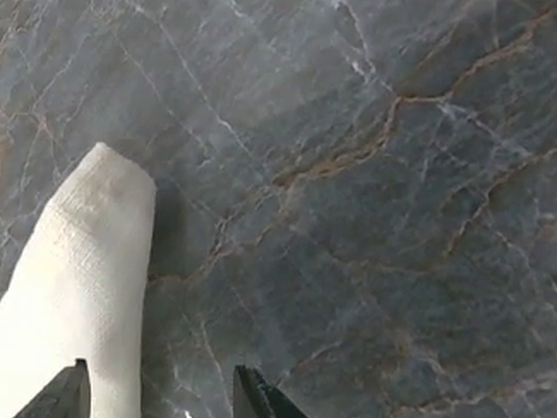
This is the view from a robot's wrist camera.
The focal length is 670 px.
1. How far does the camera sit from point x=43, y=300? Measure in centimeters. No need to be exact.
17 centimeters.
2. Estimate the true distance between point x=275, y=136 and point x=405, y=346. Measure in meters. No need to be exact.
0.05 meters.
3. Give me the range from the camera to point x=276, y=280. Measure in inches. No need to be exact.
6 inches.
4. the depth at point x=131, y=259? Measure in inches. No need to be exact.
6 inches.
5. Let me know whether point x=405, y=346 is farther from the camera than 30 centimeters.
Nope.
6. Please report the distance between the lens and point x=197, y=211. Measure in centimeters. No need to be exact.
16 centimeters.
